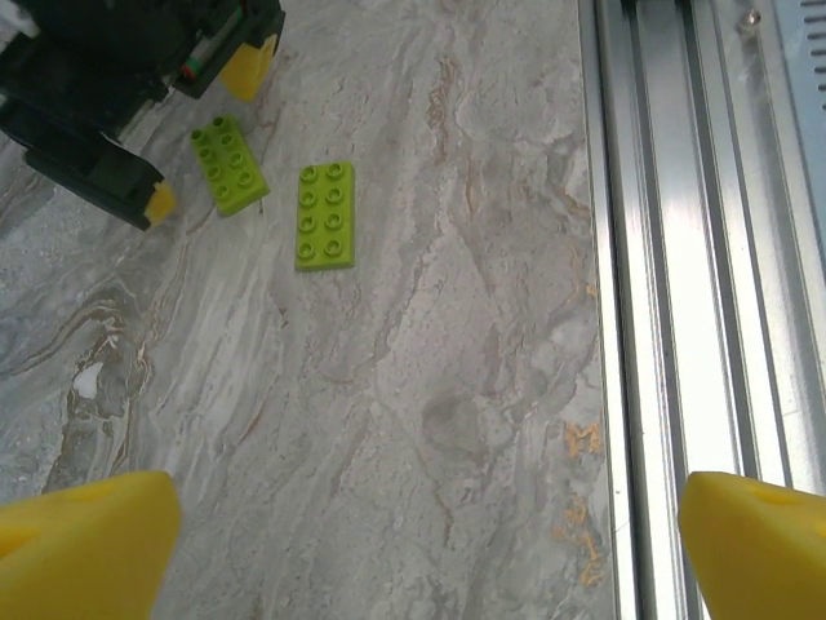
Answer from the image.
fingertip plane to the lime brick seen at (236, 181) - 241 mm
gripper-frame in-plane end effector move to the lime brick seen at (236, 181) - 115 mm to the left / 10 mm up
